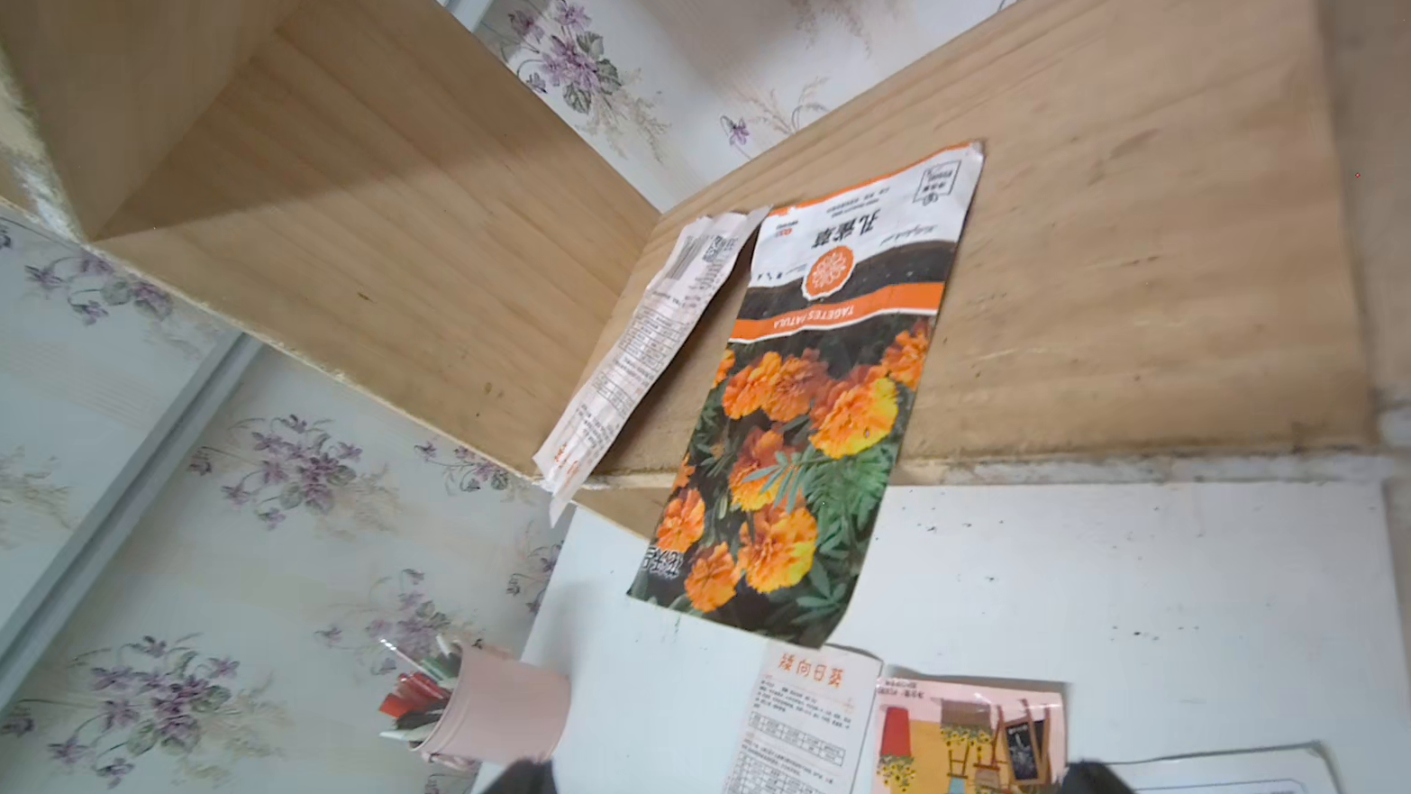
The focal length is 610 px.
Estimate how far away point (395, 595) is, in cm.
71.1
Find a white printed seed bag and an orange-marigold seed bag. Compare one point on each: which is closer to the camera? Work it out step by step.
White printed seed bag: at (645, 343), depth ~ 32.5 cm
Orange-marigold seed bag: at (805, 418), depth ~ 20.5 cm
Compare the depths: 20.5 < 32.5
Closer to the camera: orange-marigold seed bag
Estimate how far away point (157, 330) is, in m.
0.601
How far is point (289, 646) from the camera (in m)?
0.634
